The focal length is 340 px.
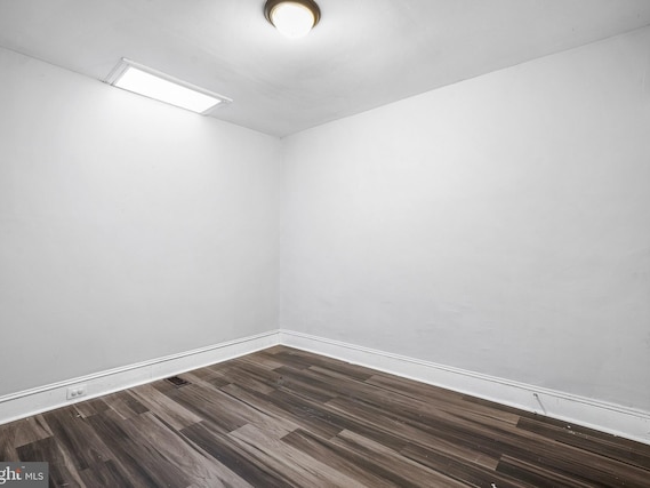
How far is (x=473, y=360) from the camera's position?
2.89 metres

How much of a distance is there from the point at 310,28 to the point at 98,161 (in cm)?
213

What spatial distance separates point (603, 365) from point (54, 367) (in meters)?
4.08

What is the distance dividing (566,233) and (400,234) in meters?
1.37

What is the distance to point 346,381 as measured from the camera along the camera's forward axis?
3.23 metres

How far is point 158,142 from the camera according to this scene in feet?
11.1

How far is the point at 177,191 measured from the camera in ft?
11.5

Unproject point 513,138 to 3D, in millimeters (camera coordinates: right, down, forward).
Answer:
(1511, -841, 2691)

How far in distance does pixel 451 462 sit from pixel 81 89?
3.88m

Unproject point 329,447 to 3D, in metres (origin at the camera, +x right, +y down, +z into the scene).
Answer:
(0.03, 1.29, 2.17)

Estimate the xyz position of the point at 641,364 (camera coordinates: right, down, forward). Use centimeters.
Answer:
(208, 79, 219)

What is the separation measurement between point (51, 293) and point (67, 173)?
3.17 ft

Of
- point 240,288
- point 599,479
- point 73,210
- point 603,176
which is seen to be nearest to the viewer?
point 599,479

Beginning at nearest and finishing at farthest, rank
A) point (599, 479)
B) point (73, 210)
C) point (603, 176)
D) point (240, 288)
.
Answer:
point (599, 479)
point (603, 176)
point (73, 210)
point (240, 288)

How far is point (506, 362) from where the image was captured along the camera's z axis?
2717 millimetres

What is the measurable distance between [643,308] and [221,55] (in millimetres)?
3446

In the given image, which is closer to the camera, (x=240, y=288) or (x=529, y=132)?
(x=529, y=132)

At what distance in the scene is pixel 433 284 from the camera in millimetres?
3141

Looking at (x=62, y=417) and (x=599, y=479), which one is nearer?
(x=599, y=479)

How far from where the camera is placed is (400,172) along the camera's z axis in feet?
11.1

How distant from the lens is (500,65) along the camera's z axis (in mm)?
2706

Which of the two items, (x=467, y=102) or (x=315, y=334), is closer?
(x=467, y=102)

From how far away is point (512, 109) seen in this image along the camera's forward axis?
2703mm
